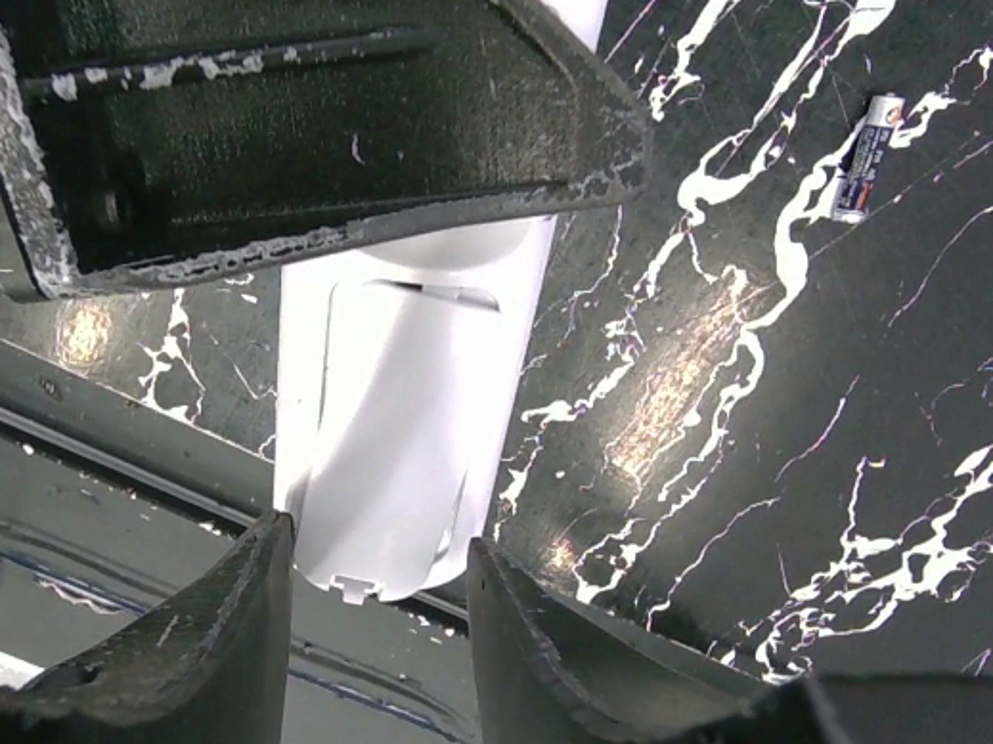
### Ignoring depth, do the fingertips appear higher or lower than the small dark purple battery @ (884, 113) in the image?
lower

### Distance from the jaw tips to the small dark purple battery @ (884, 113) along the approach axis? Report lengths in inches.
6.9 inches

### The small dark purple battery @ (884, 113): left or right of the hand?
right

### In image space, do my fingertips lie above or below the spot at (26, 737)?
above

